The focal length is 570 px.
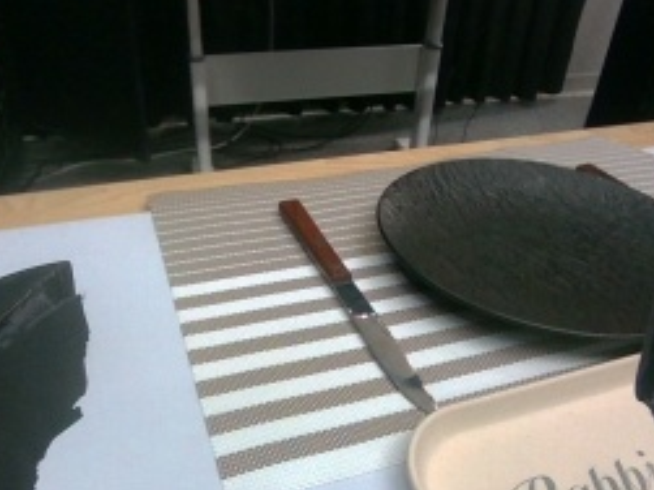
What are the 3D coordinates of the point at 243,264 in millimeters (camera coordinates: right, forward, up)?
(-52, 347, -12)

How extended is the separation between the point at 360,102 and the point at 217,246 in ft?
6.84

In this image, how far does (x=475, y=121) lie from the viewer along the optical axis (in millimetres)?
2392

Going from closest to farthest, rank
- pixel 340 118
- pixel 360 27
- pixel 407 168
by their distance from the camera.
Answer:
pixel 407 168 < pixel 360 27 < pixel 340 118

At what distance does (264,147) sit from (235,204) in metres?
1.68

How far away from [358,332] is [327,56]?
1.57 meters

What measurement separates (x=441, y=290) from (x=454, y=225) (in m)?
0.09

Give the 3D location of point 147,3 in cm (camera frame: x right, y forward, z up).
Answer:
(-58.9, 184.3, 78.7)

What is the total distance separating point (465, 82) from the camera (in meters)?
2.46

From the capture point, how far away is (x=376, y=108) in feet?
7.83

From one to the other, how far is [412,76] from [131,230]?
1.62m

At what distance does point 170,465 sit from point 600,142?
0.50 metres

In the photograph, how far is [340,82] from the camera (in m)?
1.79

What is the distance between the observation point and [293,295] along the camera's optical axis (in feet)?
1.05

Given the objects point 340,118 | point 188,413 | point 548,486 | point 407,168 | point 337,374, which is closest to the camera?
point 548,486

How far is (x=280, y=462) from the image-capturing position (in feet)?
0.75

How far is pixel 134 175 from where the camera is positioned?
71.76 inches

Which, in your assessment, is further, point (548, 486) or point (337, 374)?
point (337, 374)

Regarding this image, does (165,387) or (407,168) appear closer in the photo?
(165,387)

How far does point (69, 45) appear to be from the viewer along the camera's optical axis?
155.5cm

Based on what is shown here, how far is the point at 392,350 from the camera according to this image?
0.29 metres

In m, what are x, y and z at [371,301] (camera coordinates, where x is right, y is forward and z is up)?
(0.025, 0.320, -0.032)

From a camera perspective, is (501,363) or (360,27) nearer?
(501,363)
